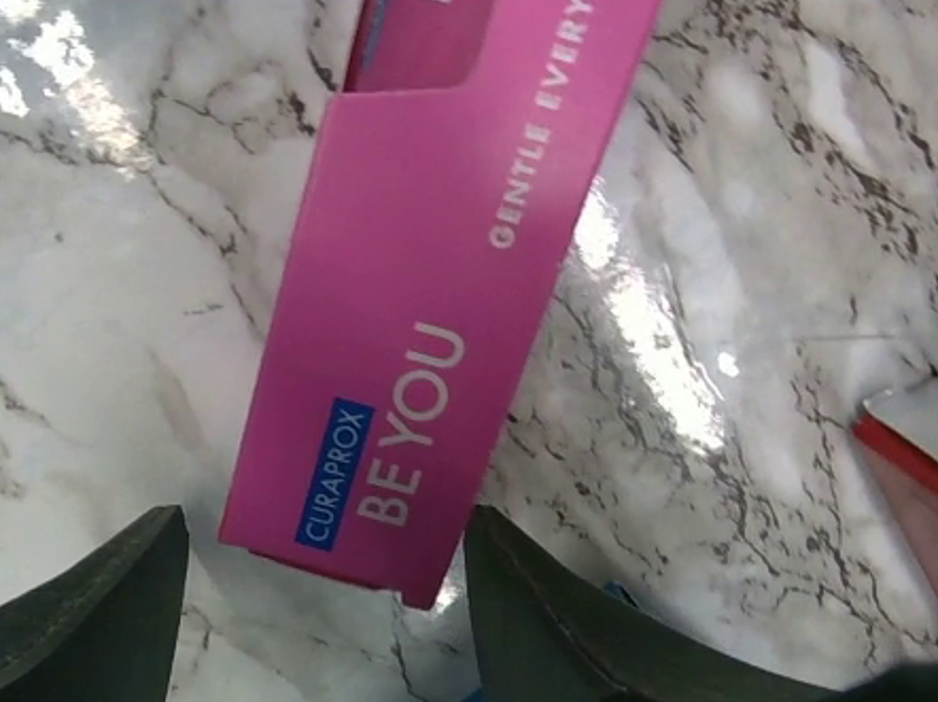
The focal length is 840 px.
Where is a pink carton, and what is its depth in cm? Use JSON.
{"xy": [508, 9], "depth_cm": 9.2}
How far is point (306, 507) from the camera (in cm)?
11.7
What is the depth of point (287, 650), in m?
0.168
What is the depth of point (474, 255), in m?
0.101
